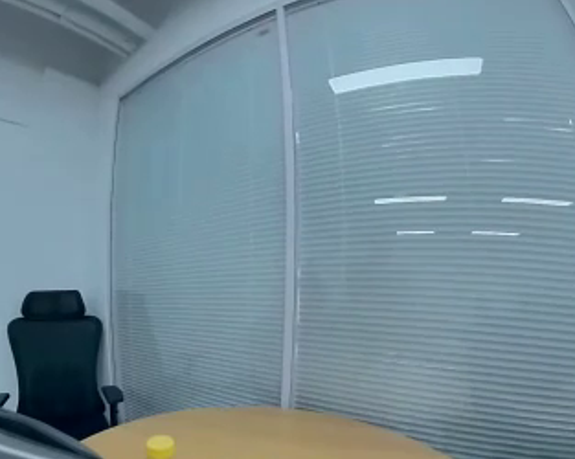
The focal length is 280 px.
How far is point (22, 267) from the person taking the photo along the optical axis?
3.605 ft

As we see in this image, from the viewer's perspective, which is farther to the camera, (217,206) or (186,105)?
(186,105)

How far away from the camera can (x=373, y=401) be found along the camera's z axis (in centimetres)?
76.9

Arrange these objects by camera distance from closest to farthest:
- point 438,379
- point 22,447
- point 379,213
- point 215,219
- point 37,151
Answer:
point 22,447 < point 438,379 < point 379,213 < point 215,219 < point 37,151

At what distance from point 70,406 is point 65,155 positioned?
1.533 m

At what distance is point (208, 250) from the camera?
3.701ft

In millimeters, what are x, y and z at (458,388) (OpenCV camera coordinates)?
(526, 415, 690)

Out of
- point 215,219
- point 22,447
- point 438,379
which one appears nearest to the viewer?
point 22,447

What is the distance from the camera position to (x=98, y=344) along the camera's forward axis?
3.936ft

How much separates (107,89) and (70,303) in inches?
59.29

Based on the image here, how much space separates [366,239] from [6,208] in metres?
1.755

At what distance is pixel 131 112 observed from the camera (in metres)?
1.546

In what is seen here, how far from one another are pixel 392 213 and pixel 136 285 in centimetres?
119.6

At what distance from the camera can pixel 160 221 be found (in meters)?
1.277

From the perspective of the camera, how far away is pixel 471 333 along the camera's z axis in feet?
2.363

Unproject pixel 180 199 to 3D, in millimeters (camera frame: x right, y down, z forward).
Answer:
(-475, -155, 1244)

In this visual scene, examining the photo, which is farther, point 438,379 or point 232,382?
point 232,382

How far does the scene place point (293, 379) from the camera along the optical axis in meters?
0.881

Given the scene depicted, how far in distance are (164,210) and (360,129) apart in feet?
2.965

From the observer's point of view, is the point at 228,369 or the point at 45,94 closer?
the point at 228,369

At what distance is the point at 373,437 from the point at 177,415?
1.985 ft

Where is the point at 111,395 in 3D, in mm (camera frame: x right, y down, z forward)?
(-802, 729, 940)

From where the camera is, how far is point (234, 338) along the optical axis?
3.283 ft
